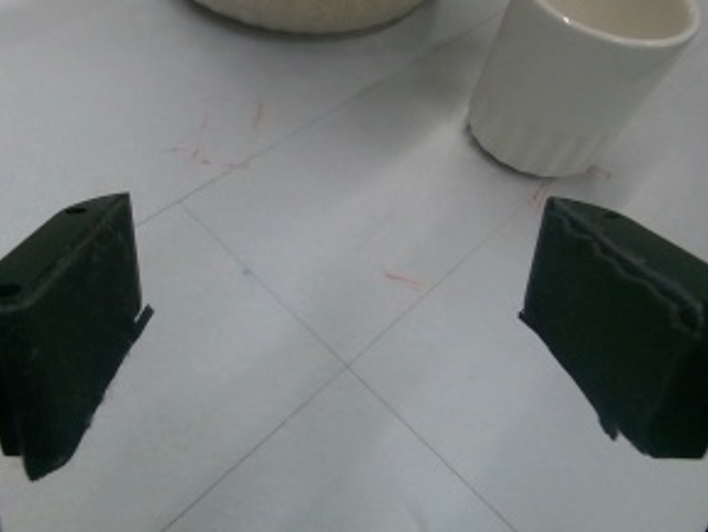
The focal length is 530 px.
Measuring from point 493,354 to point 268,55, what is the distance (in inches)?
7.11

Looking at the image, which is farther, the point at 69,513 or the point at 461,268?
the point at 461,268

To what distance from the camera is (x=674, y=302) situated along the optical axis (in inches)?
2.97

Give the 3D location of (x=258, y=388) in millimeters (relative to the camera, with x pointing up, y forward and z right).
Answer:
(-39, 167, -31)

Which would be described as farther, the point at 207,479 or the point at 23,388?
the point at 207,479

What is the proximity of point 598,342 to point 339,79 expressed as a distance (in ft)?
0.68

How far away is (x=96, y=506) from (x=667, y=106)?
0.31 metres

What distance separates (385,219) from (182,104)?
10.7cm

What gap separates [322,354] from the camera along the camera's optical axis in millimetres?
178

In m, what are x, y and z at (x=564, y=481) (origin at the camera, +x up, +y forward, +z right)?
(-0.066, 0.168, 0.064)

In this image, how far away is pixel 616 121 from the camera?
217 millimetres

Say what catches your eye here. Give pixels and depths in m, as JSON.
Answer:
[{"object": "cup", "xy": [576, 69], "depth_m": 0.197}]

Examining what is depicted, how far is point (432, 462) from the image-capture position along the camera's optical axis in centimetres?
16.4

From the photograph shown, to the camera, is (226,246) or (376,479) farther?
(226,246)

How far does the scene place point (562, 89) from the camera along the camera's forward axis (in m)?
0.21

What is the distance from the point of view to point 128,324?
97 mm

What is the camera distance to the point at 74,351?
0.08 metres

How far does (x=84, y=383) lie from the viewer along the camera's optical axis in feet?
0.26
